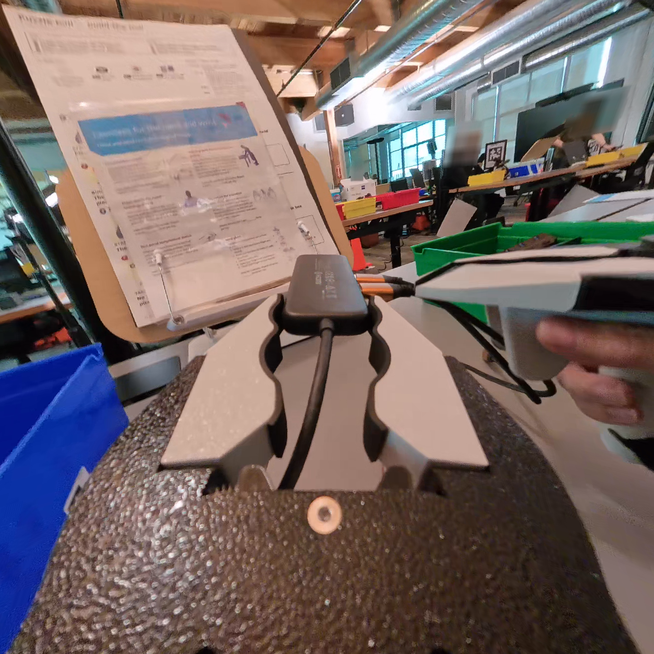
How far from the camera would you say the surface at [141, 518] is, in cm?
5.3cm.
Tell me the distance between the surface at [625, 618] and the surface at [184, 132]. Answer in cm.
57.8cm.
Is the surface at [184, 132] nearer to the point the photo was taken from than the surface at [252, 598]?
No.
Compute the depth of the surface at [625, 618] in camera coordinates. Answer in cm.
12.9cm.
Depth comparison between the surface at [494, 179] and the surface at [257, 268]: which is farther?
The surface at [494, 179].
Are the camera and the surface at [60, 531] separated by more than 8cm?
Yes.
